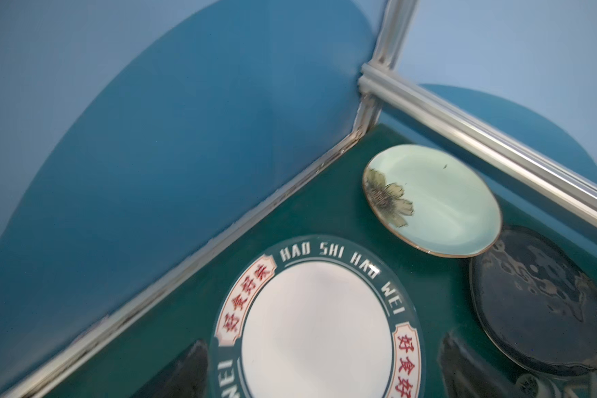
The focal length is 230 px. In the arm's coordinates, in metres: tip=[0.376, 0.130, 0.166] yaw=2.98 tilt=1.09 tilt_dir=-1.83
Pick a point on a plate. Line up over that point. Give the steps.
Plate: pixel (433, 202)
Spot straight below the gripper: (291, 372)
Offset right in the image ≈ 0.193 m
Offset up in the image ≈ 0.195 m
Image right, in the arm's axes = (cos(yaw), sin(yaw)) = (cos(2.98), sin(2.98)) = (-0.987, 0.161)
Image up, in the arm's axes = (-sin(yaw), cos(yaw)) = (-0.161, -0.987)
Move = offset right · image right + offset up · image up = 0.193 · (-0.987, 0.161) + 0.195 · (-0.161, -0.987) = (-0.222, -0.161) m
New position = tip + move = (0.376, 0.130) + (-0.222, -0.161) = (0.154, -0.031) m
Length of the move = √((-0.222)² + (-0.161)²) = 0.274 m
Lined up before the move (within 0.02 m)? 0.274 ≥ 0.02, so no
